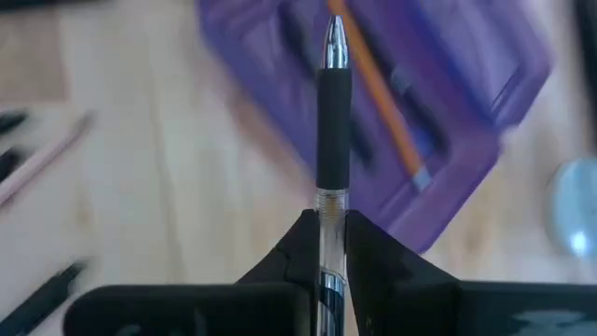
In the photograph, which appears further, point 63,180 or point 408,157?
point 408,157

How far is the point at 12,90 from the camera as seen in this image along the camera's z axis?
16.2cm

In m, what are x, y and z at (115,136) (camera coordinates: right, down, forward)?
(-0.109, -0.020, 0.177)

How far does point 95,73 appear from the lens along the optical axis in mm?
176

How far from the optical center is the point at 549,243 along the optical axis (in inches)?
11.86

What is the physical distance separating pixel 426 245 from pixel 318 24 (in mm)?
176

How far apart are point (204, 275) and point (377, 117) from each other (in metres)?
0.170

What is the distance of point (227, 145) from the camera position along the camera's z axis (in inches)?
7.84

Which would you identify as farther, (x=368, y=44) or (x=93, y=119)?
(x=368, y=44)

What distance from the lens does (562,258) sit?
1.004ft

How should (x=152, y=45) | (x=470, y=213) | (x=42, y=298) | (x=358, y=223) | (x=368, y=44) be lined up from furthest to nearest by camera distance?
(x=470, y=213)
(x=368, y=44)
(x=152, y=45)
(x=42, y=298)
(x=358, y=223)

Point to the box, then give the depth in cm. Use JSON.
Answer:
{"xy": [485, 140], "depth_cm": 24.3}

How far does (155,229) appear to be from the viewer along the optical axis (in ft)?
0.593

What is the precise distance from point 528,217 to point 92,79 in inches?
14.92

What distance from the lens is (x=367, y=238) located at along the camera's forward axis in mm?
81

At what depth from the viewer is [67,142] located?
167mm

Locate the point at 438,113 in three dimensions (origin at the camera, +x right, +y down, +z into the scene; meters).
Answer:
(0.118, -0.048, 0.254)

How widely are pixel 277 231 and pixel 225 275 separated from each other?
0.143 feet

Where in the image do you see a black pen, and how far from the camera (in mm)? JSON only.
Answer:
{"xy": [333, 121], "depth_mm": 95}
